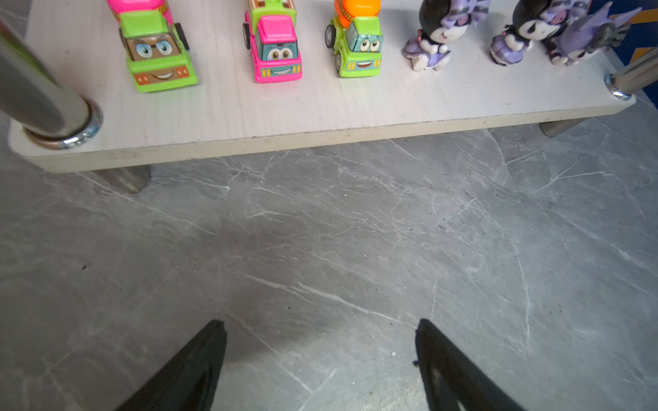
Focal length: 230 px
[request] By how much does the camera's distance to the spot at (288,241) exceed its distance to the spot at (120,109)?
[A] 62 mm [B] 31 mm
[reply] [A]
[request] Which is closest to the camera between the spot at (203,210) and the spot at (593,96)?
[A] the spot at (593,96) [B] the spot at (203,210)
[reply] [B]
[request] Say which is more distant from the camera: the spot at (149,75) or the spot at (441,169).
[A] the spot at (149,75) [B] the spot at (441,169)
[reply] [B]
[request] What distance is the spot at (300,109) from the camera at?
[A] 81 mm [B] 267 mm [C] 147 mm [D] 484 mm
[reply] [C]
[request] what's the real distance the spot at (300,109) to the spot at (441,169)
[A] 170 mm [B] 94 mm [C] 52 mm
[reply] [A]
